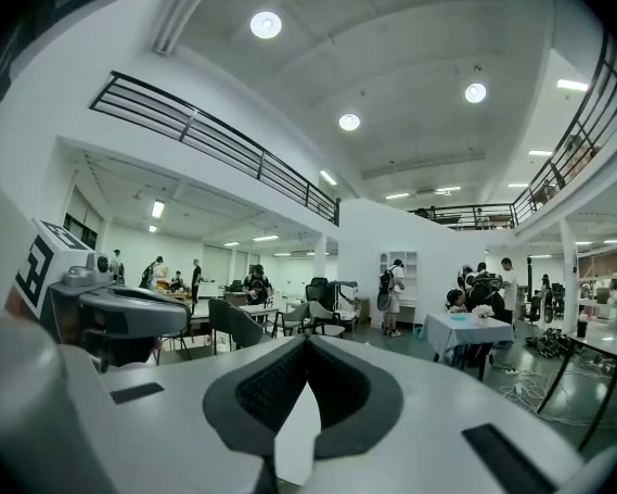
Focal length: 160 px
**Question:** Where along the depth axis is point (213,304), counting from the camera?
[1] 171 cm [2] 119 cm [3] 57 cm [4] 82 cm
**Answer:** 1

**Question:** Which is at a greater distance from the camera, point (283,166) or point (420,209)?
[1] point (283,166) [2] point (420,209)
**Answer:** 2

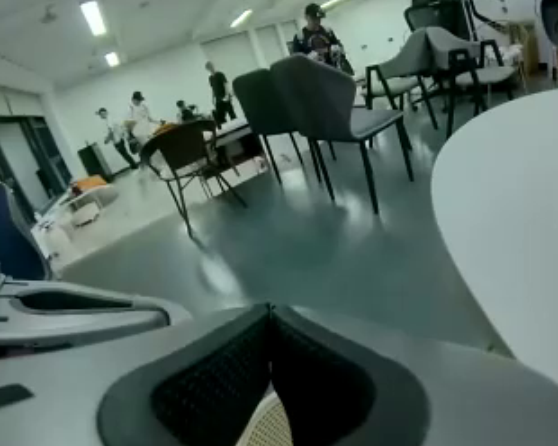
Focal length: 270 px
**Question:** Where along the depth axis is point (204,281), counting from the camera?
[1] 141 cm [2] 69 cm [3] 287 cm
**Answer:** 1

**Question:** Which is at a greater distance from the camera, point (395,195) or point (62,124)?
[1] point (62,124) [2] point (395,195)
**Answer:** 1

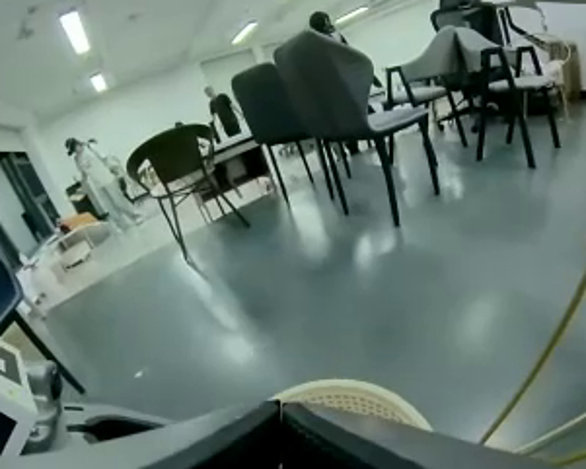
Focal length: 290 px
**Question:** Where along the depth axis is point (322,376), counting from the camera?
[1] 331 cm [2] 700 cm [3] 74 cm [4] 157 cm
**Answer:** 3

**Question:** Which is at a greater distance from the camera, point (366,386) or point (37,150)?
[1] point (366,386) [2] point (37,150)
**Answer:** 2

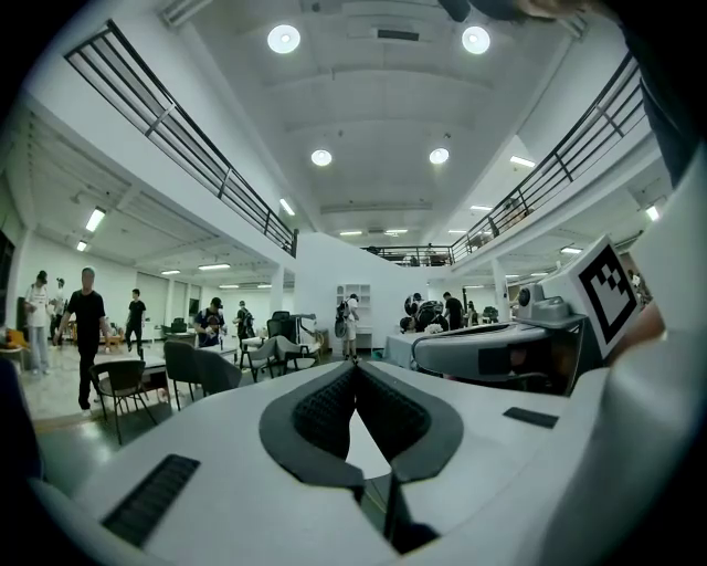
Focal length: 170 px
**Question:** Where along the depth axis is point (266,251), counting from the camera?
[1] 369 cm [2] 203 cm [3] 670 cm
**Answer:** 1

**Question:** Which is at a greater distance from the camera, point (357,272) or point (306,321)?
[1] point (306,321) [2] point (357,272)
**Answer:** 2

